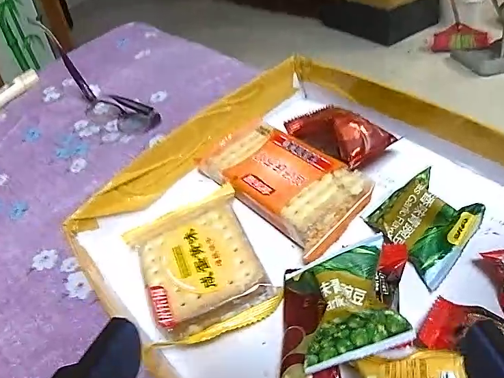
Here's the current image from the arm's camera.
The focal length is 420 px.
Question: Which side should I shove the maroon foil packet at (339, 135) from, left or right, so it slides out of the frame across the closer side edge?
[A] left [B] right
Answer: A

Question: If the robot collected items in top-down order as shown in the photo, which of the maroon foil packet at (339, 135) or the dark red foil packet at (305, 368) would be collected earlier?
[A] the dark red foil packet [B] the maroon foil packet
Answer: B

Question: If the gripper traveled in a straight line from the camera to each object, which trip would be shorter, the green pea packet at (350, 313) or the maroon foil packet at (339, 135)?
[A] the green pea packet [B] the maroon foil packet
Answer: A

